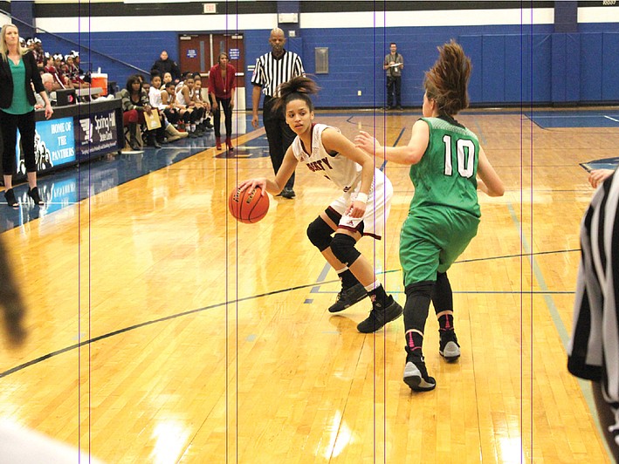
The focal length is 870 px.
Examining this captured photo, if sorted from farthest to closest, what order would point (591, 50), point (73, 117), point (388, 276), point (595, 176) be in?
1. point (591, 50)
2. point (73, 117)
3. point (388, 276)
4. point (595, 176)

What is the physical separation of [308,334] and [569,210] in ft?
13.3

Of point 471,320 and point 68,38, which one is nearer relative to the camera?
point 471,320

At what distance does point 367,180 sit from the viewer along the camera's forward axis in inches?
158

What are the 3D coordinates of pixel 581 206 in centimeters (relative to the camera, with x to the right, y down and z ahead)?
(242, -23, 772)

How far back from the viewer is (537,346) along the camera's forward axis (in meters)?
3.97

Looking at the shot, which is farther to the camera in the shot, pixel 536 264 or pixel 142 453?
pixel 536 264

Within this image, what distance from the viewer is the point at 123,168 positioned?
1096cm

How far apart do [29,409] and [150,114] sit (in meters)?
10.5

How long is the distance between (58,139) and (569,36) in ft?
47.7

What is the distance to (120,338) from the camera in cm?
418

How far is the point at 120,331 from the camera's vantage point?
4.30 m

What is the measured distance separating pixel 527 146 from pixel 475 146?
9696mm

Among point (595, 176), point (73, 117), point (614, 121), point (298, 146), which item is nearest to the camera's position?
point (595, 176)

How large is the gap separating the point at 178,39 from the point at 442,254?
19529 millimetres

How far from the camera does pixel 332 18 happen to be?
70.4 ft

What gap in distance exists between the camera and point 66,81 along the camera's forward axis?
49.8 feet

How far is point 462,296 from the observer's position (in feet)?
16.0

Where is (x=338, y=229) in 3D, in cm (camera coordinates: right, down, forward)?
(14, -1, 427)

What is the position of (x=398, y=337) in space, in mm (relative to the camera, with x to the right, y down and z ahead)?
(428, 510, 4178)

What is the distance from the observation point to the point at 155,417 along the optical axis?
3221 mm

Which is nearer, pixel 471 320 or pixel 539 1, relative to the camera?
pixel 471 320

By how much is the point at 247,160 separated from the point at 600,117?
9303 mm
